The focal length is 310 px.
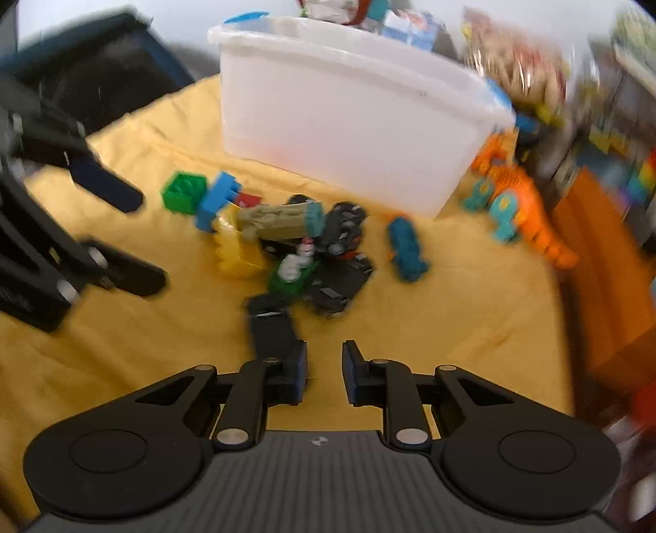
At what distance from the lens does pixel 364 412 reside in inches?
6.35

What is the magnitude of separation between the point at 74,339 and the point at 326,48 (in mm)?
255

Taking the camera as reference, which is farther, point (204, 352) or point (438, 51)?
point (438, 51)

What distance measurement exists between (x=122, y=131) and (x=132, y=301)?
0.247 metres

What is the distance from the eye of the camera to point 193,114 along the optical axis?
323 mm

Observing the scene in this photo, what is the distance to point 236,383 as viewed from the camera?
0.079 metres

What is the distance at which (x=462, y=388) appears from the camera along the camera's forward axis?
0.072 meters

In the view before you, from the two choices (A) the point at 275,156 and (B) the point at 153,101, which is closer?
(A) the point at 275,156

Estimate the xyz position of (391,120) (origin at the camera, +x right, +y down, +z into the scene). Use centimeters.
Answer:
(5.1, -12.1, 20.9)

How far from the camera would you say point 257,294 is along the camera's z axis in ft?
0.642

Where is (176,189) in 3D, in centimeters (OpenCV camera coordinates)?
(-12.2, -7.1, 22.1)

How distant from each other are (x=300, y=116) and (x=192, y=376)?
22.1cm

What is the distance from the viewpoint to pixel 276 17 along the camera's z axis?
0.257 m

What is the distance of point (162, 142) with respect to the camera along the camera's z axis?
0.893 feet

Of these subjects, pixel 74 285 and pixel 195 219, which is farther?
pixel 195 219

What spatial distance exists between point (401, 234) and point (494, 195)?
0.135m

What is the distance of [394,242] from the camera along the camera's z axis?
0.783 ft
